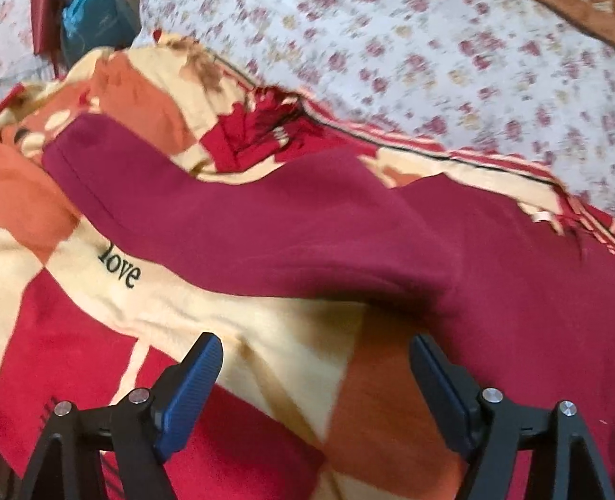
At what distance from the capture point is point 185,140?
291mm

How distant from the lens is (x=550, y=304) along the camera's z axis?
141 mm

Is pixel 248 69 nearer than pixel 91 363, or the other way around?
pixel 91 363

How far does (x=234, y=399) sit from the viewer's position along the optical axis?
128mm

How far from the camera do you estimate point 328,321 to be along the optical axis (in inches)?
6.55

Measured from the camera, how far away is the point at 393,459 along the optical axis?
11.2cm

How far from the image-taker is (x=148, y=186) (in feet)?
0.785

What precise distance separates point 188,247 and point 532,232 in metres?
0.333

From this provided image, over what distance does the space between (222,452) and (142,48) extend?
1.703ft

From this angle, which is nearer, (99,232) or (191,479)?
(191,479)

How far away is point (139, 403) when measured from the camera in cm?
6.5

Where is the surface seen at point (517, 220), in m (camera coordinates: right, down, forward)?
(0.222, -0.033, 0.250)

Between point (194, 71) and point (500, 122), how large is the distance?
16.37 inches

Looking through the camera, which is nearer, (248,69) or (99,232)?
(99,232)

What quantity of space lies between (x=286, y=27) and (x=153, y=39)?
25.7cm

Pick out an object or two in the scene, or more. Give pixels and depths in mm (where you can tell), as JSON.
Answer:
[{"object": "floral bedsheet", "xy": [458, 59], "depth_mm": 294}, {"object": "maroon fleece garment", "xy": [363, 235], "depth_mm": 173}, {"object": "blue bag", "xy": [93, 12]}]

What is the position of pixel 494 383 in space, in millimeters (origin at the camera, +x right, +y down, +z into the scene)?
(99, 70, 119)

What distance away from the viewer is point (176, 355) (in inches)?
5.68
